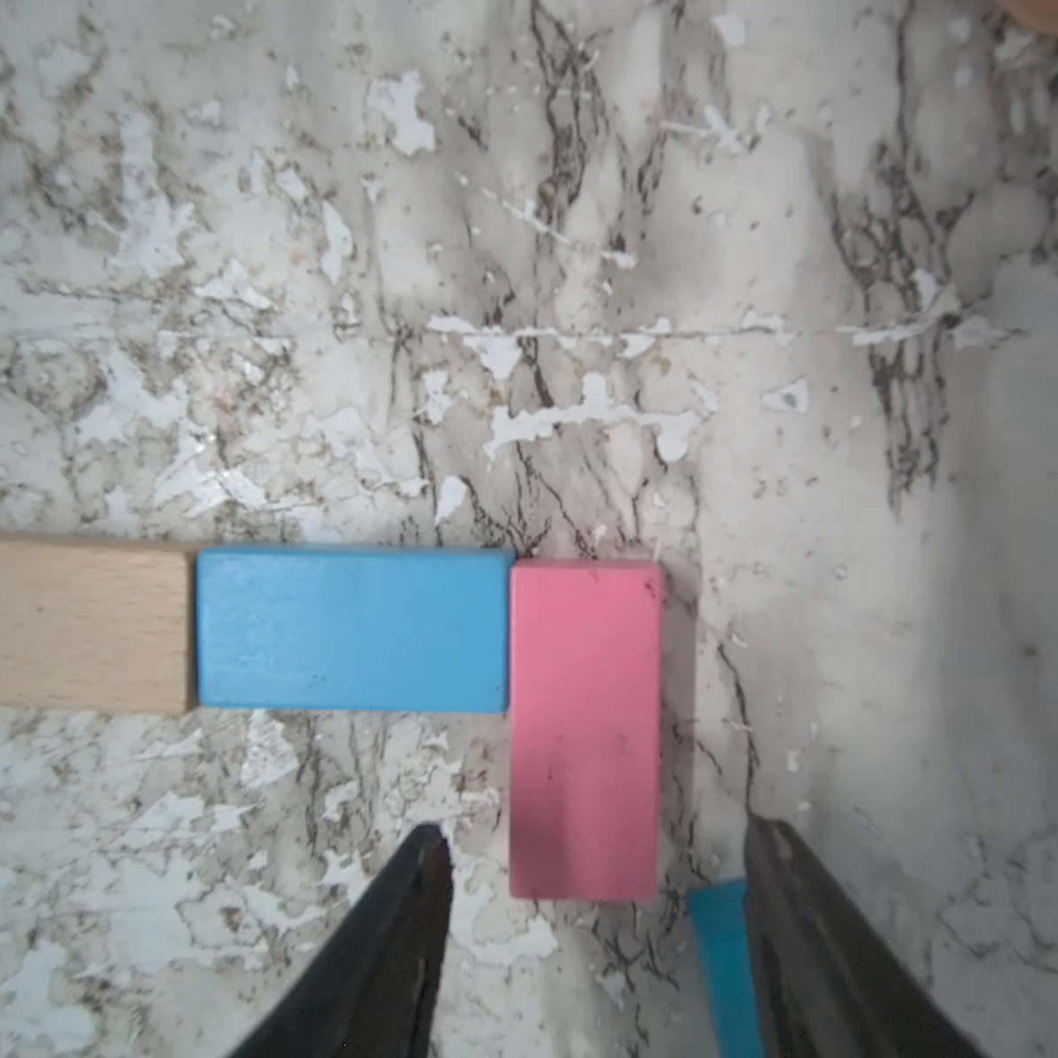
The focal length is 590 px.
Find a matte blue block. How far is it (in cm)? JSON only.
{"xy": [324, 626], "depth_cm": 11.0}
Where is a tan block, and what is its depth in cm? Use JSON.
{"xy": [1, 619], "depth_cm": 10.8}
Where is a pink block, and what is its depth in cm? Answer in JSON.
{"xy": [583, 607], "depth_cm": 11.0}
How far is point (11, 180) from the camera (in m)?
0.118
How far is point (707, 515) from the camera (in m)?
0.125
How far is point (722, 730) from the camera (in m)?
0.128
